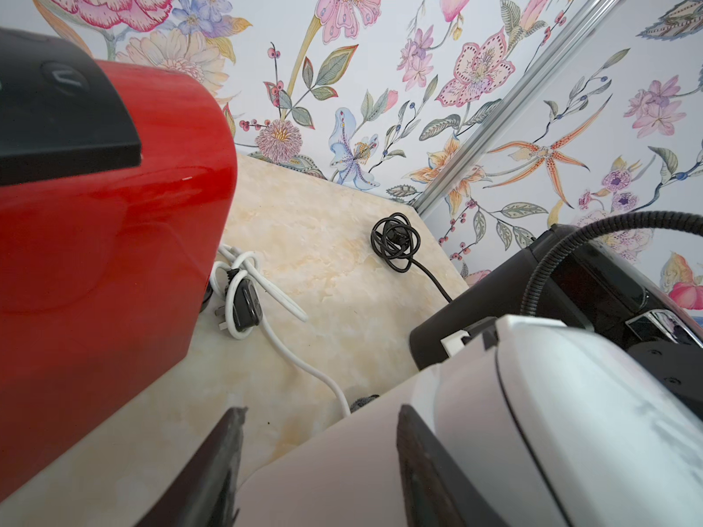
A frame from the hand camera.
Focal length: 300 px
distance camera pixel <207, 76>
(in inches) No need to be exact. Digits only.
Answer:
16
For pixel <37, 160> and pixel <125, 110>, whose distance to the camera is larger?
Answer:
pixel <125, 110>
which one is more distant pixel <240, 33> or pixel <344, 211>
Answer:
pixel <344, 211>
